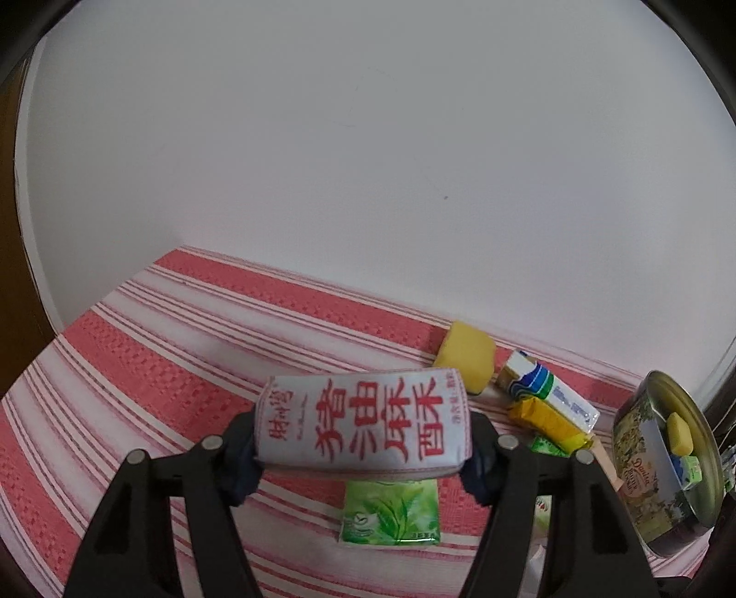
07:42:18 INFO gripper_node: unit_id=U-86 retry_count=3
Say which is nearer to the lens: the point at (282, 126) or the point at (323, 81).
The point at (323, 81).
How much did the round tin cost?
The photo can't show its price.
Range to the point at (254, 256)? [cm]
Around 36.5cm.
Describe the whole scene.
A black two-fingered gripper holds a pale package with large red Chinese characters above a red and white striped cloth. Green, yellow and blue-and-white items lie on the cloth, next to a tilted tin with a few small things inside. A plain pale wall fills the background.
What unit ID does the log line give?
U-86
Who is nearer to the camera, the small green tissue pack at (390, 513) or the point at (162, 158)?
The small green tissue pack at (390, 513).
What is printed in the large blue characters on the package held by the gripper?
The large characters are red, not blue, and they read 猪油麻酥.
